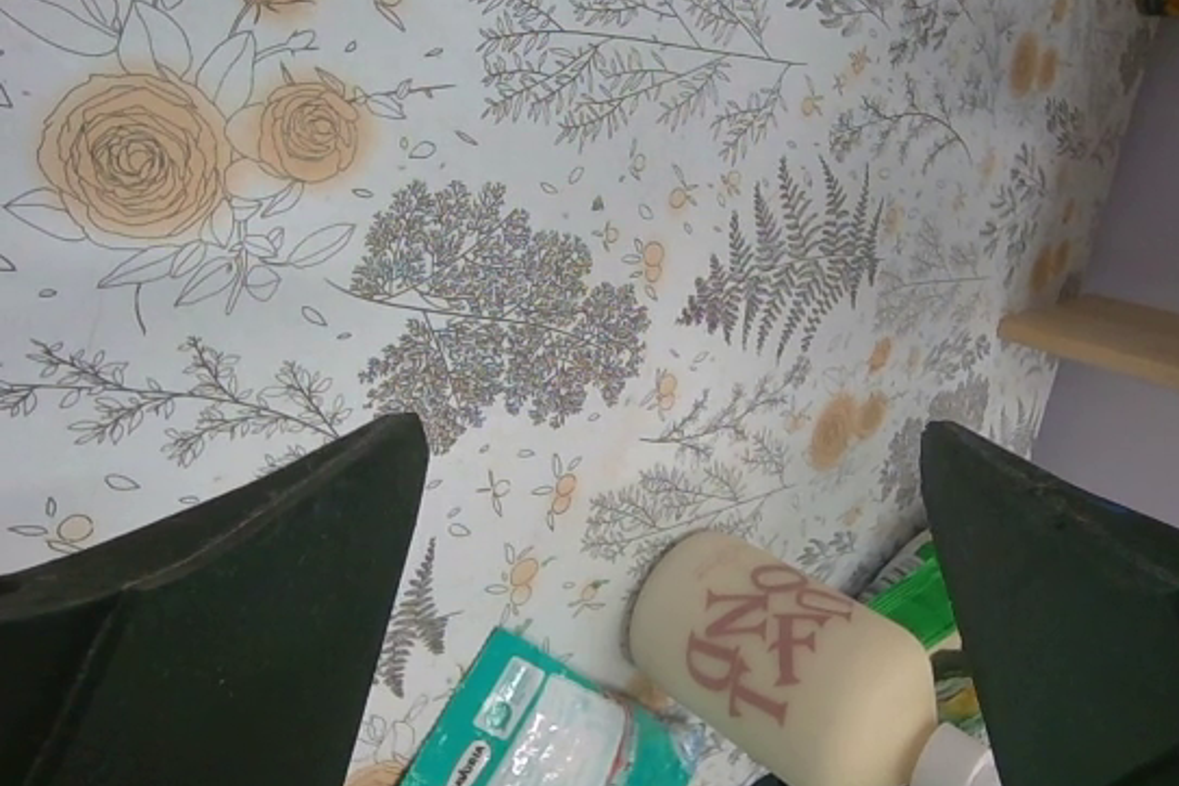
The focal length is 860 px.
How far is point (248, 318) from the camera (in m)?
0.225
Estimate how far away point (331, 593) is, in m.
0.111
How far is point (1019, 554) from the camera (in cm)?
10.6
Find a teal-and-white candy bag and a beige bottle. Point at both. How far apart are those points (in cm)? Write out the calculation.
Teal-and-white candy bag: pixel (537, 756), depth: about 33.4 cm
Beige bottle: pixel (793, 669), depth: about 33.0 cm
Gap across the image: about 10.7 cm
Depth gap = 33.4 - 33.0 = 0.4 cm
Distance = sqrt(gap across the image^2 + depth gap^2) = sqrt(10.7^2 + 0.4^2) = 10.7 cm
